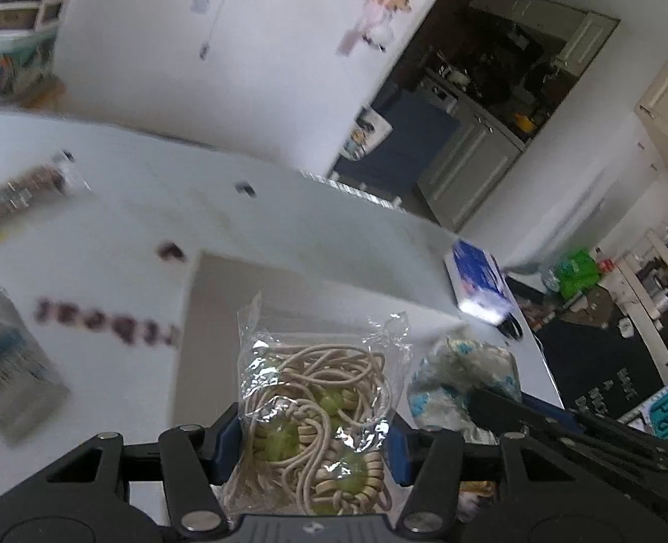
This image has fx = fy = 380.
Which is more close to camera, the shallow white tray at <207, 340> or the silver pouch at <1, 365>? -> the silver pouch
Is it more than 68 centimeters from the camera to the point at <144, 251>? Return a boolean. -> false
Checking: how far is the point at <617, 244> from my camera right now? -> Its depth is about 173.2 centimeters.
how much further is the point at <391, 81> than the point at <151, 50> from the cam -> The point at <391, 81> sits 30.2 centimeters further back.
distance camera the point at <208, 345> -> The point at <208, 345> sits about 30.3 centimeters away.
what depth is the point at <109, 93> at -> I'd say 107.1 centimeters.
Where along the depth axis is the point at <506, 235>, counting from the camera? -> 192.2 centimeters, roughly.
